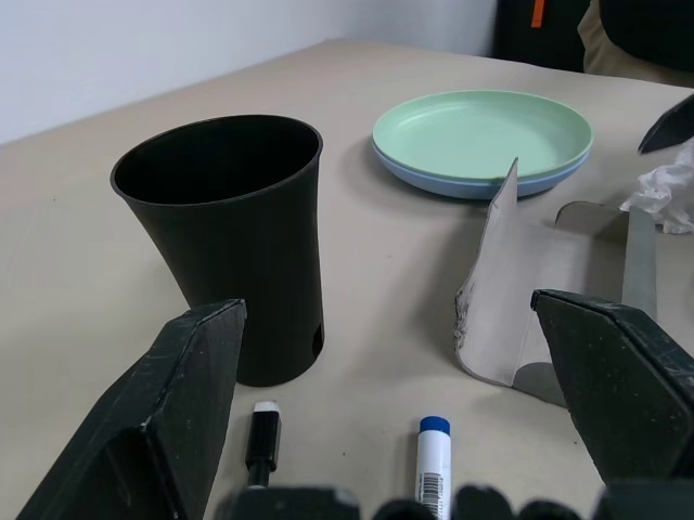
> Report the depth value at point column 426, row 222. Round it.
~31 cm
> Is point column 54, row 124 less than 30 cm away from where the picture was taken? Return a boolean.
false
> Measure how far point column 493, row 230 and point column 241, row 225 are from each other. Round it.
~15 cm
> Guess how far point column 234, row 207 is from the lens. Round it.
~14 cm
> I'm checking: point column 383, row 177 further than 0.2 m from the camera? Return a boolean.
true
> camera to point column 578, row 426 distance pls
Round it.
~9 cm
